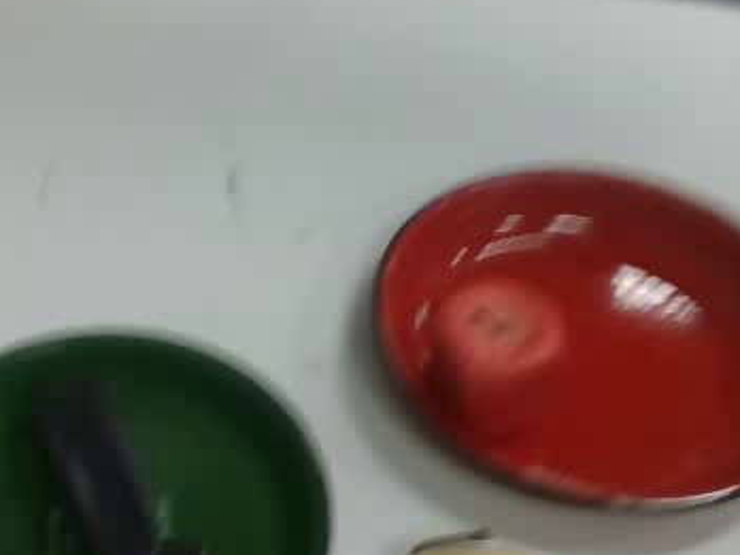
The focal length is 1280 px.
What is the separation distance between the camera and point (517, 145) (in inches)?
31.01

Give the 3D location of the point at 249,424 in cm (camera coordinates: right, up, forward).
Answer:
(-5.6, -6.9, 59.8)

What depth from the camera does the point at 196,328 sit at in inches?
26.26

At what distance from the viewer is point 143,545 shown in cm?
52.9

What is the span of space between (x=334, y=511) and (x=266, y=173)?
236mm

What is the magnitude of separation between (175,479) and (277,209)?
204 mm

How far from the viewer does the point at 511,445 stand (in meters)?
0.621

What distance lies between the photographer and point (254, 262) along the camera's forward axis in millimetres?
706

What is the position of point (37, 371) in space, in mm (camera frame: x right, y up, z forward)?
(-158, -44, 600)

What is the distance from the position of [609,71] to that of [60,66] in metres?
0.345

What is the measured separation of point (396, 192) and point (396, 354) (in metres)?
0.149

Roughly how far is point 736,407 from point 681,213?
118 mm

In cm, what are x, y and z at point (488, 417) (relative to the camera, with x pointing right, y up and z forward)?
(5.6, -6.6, 60.9)

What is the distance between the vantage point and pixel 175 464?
1.928 feet

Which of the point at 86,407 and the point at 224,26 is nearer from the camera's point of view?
the point at 86,407

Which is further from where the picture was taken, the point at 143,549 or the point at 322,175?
the point at 322,175

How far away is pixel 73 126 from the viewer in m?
0.759

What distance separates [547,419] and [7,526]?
10.42 inches

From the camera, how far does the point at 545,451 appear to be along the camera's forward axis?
628 mm

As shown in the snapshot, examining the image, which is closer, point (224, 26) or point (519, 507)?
point (519, 507)

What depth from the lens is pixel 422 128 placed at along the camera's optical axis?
789mm
